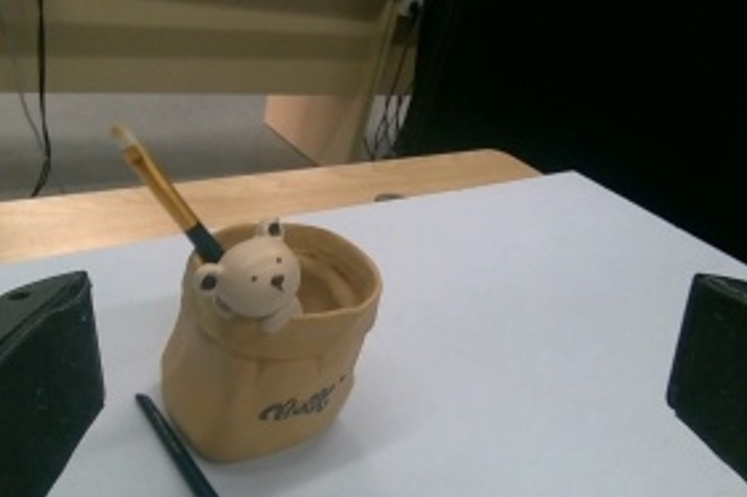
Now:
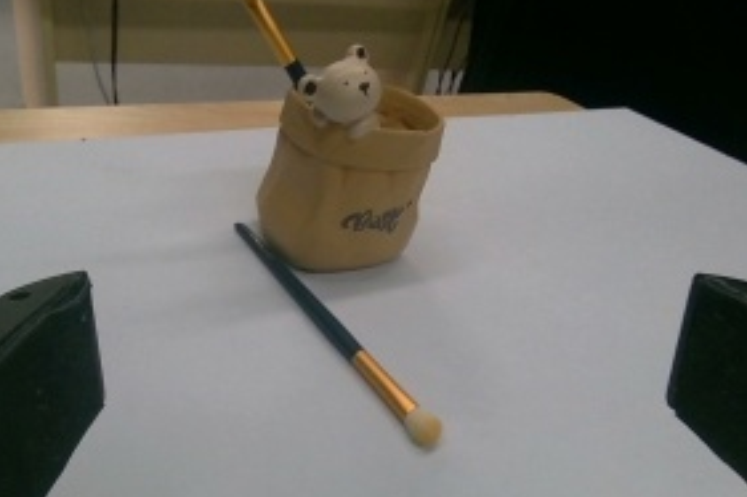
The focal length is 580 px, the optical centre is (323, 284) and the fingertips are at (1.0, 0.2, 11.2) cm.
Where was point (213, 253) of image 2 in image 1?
[111, 445]
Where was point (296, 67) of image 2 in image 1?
[198, 231]
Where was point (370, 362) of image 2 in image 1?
out of view
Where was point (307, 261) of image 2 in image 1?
[219, 454]
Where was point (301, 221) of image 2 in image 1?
[212, 414]
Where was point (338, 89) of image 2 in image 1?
[245, 284]
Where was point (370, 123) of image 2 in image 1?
[289, 311]
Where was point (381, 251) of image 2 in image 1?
[309, 430]
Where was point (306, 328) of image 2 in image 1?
out of view
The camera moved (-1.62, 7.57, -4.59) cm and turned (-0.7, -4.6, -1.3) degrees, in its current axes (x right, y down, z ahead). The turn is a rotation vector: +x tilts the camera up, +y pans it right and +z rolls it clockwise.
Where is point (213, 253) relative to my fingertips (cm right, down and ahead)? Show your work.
Same point in image 1: (111, 445)
Lens distortion: small
Without the rotation = (111, 445) rotated by (0.7, 4.6, 1.3) degrees = (160, 429)
Disparity in y = 429 - 253 = 176 px
Pixels from centre = 429 - 284 = 145 px
Depth = (focal length * move down - pixels from centre * move ahead) / disparity = (580 * 7.57 - 145 * (-4.59)) / 176 = (4390.6 - (-665.55)) / 176 = 5056.15 / 176 = 28.7 cm
Right of the camera = (x - centre x) * depth / focal length = (213 - 323) * 28.7 / 580 = -5.4 cm
Down from the camera = (y - centre y) * depth / focal length = (253 - 284) * 28.7 / 580 = -1.5 cm
From the fingertips = (right, down, depth) - fingertips = (-5.4, -1.5, 28.7) - (1.0, 0.2, 11.2) = (-6.4, -1.7, 17.5) cm
Between the fingers? no
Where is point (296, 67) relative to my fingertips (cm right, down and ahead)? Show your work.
Same point in image 1: (198, 231)
Lens distortion: small
Without the rotation = (198, 231) rotated by (0.7, 4.6, 1.3) degrees = (247, 222)
Disparity in y = 222 - 67 = 155 px
Pixels from centre = 222 - 284 = -62 px
Depth = (focal length * move down - pixels from centre * move ahead) / disparity = (580 * 7.57 - (-62) * (-4.59)) / 155 = (4390.6 - 284.58) / 155 = 4106.02 / 155 = 26.5 cm
Right of the camera = (x - centre x) * depth / focal length = (296 - 323) * 26.5 / 580 = -1.2 cm
Down from the camera = (y - centre y) * depth / focal length = (67 - 284) * 26.5 / 580 = -9.9 cm
From the fingertips = (right, down, depth) - fingertips = (-1.2, -9.9, 26.5) - (1.0, 0.2, 11.2) = (-2.2, -10.1, 15.3) cm
Between the fingers? no
